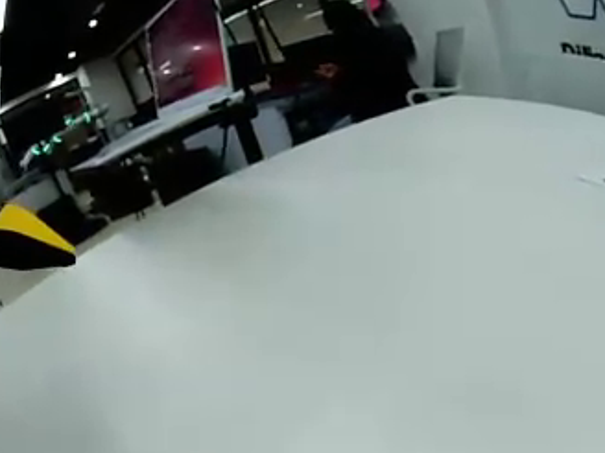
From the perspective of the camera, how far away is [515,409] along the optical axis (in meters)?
0.13

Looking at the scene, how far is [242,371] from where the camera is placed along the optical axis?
0.19 m

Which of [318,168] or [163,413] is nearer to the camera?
[163,413]

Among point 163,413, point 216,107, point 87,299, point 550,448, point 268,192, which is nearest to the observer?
point 550,448

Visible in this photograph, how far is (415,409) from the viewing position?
147mm

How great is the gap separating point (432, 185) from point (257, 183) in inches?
8.74

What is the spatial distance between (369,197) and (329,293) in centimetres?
15.2

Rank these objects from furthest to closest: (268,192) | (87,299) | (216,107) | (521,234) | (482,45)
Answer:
(482,45) → (216,107) → (268,192) → (87,299) → (521,234)

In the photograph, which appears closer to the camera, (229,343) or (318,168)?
(229,343)

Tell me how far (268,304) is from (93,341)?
5.42 inches

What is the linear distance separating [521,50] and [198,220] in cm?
177.8

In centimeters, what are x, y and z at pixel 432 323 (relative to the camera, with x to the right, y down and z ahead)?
(7.0, 4.7, 19.5)

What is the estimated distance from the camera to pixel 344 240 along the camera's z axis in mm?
300

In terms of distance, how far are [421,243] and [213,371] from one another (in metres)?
0.17

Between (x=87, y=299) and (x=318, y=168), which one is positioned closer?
(x=87, y=299)

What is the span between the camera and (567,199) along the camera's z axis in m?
0.29

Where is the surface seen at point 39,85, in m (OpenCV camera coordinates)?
(-2.712, -1.774, 3.428)

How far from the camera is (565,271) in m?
0.21

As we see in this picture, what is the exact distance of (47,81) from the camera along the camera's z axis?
3.47 meters

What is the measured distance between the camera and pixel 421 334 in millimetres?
189

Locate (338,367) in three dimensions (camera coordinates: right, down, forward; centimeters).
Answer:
(1.8, 6.7, 18.0)

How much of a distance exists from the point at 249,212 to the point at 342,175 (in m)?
0.12

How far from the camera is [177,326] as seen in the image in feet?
0.79
